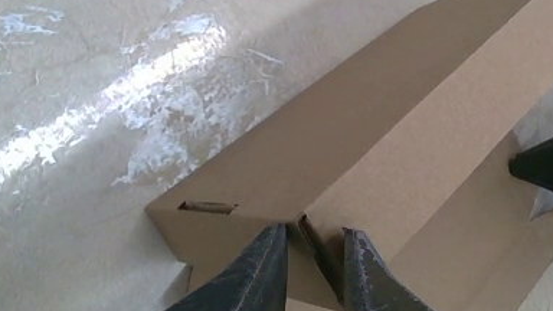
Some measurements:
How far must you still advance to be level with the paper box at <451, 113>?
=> Roughly 1.6 in
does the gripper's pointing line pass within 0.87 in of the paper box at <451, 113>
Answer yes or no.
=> No
